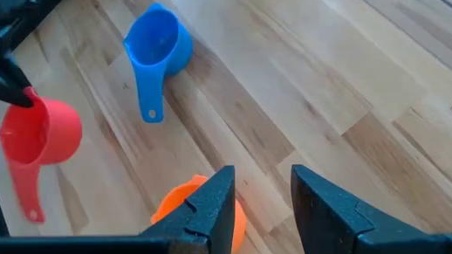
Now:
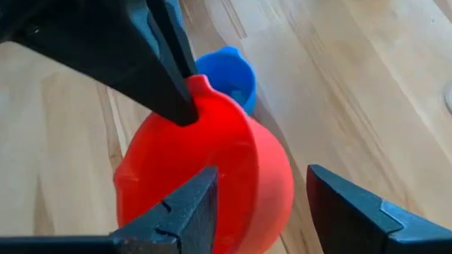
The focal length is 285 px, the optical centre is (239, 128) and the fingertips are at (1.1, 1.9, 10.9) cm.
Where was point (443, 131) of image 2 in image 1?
[349, 9]
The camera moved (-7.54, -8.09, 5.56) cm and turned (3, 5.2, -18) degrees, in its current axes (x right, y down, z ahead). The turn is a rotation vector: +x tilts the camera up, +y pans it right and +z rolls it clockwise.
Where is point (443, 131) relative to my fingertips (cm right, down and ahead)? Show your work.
Same point in image 1: (349, 9)
Lens distortion: small
Corrected for the turn = (349, 9) rotated by (-3, -5.2, 18) degrees = (346, 63)
Parallax in x = 346 − 443 = -97 px
Pixels from centre = 346 − 239 = 107 px
Depth = (focal length × move right − pixels from centre × move ahead) / parallax = (285 × (-7.54) − 107 × 5.56) / (-97) = (-2148.9 − 594.92) / (-97) = -2743.82 / (-97) = 28.3 cm
Right of the camera ≈ 20.6 cm
Down from the camera ≈ 0.3 cm
From the fingertips = (right, down, depth) − fingertips = (20.6, 0.3, 28.3) − (1.1, 1.9, 10.9) = (19.5, -1.6, 17.4) cm
Would the fingertips close on that exact spot? no
